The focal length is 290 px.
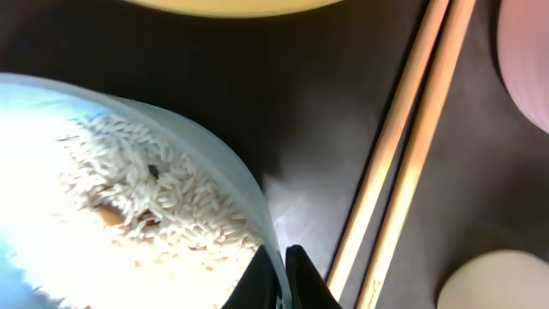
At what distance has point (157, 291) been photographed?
114 millimetres

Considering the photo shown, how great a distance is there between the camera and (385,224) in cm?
12.5

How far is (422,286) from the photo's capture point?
0.481 ft

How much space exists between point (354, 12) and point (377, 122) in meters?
0.04

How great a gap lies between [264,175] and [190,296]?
5.7 centimetres

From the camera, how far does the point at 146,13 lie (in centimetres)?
9.5

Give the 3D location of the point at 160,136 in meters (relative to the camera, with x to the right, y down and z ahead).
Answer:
(-0.038, -0.006, 0.099)

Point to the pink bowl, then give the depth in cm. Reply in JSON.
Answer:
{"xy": [537, 57], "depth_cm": 8.7}

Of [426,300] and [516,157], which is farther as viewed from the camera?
[426,300]

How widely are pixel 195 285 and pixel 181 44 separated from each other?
0.09m

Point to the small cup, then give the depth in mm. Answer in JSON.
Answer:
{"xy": [502, 286], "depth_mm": 120}

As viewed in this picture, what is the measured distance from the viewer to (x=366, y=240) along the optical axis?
5.16 inches

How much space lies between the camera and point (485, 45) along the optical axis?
107 millimetres

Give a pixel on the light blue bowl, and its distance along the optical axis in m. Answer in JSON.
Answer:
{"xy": [123, 110], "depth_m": 0.097}

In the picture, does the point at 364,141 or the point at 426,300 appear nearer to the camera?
the point at 364,141

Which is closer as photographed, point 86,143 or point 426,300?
point 86,143

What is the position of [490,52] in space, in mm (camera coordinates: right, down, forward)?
(81, -39, 108)

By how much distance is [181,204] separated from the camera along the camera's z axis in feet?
0.34

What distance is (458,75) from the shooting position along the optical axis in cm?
11.1

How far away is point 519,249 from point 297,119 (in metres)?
0.13
